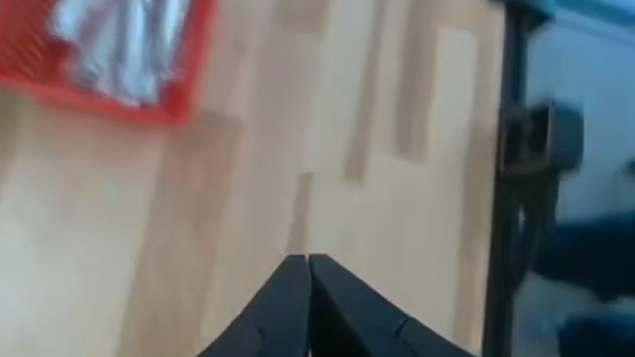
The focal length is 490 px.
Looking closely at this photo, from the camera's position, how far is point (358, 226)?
0.337 metres

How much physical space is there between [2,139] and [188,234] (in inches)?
5.11

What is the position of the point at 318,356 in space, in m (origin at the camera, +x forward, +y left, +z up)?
(0.088, 0.000, -0.032)

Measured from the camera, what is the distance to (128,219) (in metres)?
0.295

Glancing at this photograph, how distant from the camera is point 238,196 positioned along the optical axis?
0.318 m

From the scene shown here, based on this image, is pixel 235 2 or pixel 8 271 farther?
pixel 235 2

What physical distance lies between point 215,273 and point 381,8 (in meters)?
0.235

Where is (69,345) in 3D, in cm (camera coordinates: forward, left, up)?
(26.9, 14.5, -9.8)

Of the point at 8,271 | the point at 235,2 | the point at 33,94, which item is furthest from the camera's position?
the point at 235,2

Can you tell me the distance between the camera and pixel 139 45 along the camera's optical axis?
0.310 meters

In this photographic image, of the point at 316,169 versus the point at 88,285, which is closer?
the point at 88,285

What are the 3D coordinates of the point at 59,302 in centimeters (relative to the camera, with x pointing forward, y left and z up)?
(27.3, 15.3, -7.3)

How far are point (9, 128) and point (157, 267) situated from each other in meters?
0.127

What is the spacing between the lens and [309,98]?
0.348 m

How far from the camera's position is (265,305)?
77mm

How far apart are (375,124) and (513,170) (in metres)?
0.099

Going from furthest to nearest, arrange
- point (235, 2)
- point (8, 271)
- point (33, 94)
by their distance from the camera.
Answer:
point (235, 2) > point (33, 94) > point (8, 271)

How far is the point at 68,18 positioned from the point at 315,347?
0.972 ft

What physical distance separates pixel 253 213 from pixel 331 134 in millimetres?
79

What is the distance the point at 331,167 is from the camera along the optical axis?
34.1 cm

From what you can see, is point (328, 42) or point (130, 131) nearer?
point (130, 131)

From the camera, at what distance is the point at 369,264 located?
13.08 inches

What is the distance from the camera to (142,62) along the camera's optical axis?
0.309 meters
